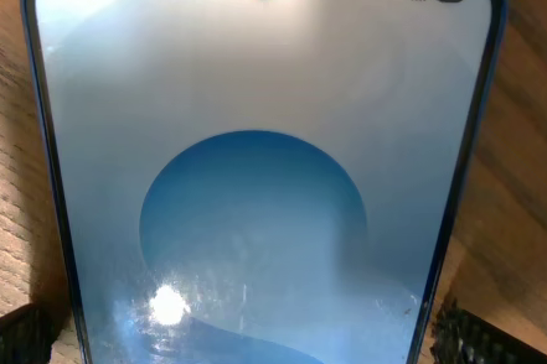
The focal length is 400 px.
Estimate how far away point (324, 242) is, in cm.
7.8
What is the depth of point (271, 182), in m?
0.073
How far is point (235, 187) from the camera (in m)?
0.074
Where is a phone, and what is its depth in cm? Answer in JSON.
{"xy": [261, 91], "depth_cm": 6.7}
